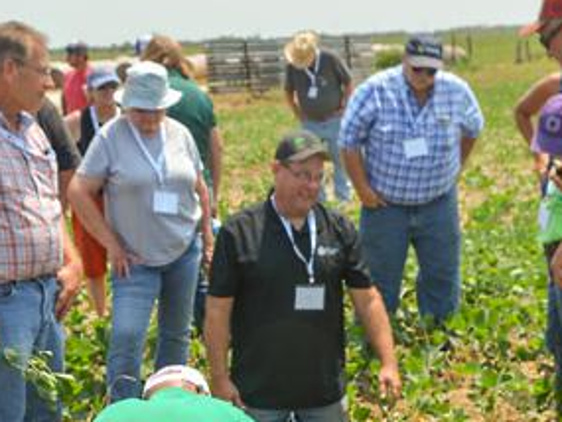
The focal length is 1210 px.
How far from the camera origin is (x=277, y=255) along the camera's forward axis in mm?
4946

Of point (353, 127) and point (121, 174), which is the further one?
point (353, 127)

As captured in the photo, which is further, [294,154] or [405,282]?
[405,282]

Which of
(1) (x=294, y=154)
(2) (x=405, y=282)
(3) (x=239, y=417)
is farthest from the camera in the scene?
(2) (x=405, y=282)

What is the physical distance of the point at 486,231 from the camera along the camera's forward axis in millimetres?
10188

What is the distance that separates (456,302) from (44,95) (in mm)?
3175

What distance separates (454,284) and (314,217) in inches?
78.3

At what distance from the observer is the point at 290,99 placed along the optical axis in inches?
416

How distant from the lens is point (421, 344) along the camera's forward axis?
263 inches

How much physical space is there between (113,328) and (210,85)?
32324 mm

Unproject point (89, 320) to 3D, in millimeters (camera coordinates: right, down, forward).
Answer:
(-1173, 676, 7613)

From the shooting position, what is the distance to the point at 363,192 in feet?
21.5

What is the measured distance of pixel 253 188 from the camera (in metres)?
14.6

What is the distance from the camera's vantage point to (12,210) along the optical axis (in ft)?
14.0

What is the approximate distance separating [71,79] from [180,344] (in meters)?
5.87

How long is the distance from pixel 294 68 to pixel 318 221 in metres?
5.42

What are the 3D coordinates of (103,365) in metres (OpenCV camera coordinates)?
(-0.93, 0.82, 6.50)

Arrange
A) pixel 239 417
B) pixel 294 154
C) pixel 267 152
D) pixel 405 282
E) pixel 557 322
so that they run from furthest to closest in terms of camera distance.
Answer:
1. pixel 267 152
2. pixel 405 282
3. pixel 557 322
4. pixel 294 154
5. pixel 239 417

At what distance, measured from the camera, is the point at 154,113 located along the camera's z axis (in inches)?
214

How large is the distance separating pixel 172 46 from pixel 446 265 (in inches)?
77.7

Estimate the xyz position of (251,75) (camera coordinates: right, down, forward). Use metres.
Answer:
(-0.88, -4.11, 37.20)

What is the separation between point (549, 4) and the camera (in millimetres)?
4252
